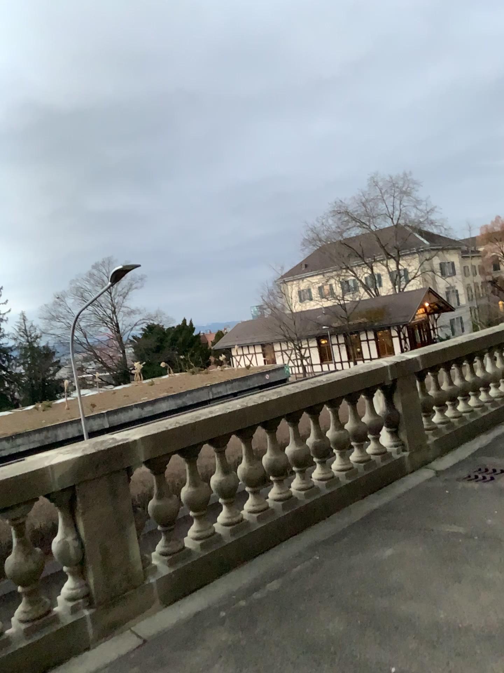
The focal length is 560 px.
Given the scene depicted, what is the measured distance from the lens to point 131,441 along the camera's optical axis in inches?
135

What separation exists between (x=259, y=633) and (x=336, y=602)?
1.52 feet

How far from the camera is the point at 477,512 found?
393 centimetres

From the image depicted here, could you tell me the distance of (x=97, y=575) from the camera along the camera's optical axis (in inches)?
127

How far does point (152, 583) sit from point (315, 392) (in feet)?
6.45

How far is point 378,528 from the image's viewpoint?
4.03m

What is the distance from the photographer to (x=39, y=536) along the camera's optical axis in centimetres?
306

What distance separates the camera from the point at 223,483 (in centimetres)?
402

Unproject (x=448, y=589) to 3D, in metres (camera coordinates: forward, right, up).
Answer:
(2.96, 1.06, -1.38)

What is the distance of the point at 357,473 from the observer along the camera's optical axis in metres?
4.85

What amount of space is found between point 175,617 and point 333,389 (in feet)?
7.38

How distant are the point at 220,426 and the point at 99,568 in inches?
47.1

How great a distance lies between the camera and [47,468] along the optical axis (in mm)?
3102

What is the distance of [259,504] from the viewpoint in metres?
4.18

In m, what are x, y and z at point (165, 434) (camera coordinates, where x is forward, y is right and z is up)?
(3.67, -0.56, -0.69)

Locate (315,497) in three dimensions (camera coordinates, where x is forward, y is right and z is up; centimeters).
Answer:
(445, 51, -134)
